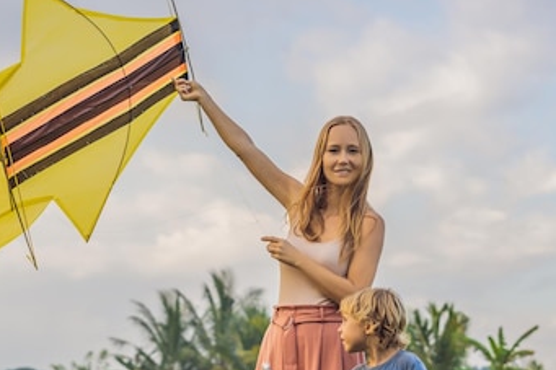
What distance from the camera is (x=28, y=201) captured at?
185 inches

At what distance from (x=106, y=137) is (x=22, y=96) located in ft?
1.47

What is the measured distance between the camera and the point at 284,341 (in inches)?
152

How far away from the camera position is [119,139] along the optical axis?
4.86 metres

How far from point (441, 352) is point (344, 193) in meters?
29.6

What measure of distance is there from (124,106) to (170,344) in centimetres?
3283

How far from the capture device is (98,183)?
15.8 feet

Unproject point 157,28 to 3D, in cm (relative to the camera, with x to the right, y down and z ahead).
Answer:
(-59, -77, 488)

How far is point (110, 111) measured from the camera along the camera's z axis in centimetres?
486

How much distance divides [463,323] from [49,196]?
97.7 ft

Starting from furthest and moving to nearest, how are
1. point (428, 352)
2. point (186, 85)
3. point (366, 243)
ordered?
point (428, 352), point (186, 85), point (366, 243)

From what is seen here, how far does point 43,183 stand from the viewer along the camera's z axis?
186 inches

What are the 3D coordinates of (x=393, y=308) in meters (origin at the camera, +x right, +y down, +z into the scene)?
(0.42, 0.45, 3.55)

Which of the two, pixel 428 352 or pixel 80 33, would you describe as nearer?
pixel 80 33

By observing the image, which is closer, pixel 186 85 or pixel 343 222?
pixel 343 222

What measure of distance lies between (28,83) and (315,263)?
1764 mm

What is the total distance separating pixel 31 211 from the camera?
4.72m

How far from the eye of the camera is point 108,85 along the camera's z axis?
4.86 m

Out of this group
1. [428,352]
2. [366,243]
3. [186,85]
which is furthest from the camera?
[428,352]

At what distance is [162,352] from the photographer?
37071mm

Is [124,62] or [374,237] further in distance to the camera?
[124,62]

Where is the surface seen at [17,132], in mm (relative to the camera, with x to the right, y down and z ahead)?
(-1212, -241, 4614)

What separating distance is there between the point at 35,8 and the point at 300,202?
1692 millimetres
